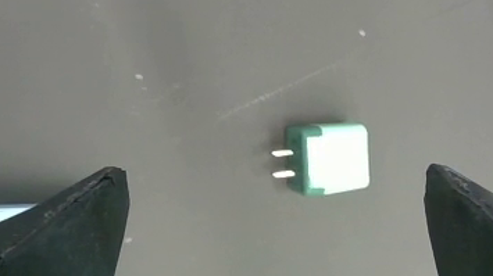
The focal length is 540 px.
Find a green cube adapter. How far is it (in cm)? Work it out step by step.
Location: (327, 154)
Endpoints: (285, 161), (367, 157)
Span in the image = sqrt((367 - 285)^2 + (161 - 157)^2) = 82 px
True span ≈ 5.0 cm
Depth = focal length * true span / span in the image = 540 * 5.0 / 82 = 32.9 cm
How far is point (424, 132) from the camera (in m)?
0.38
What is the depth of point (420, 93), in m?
0.38
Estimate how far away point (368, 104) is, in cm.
36.3
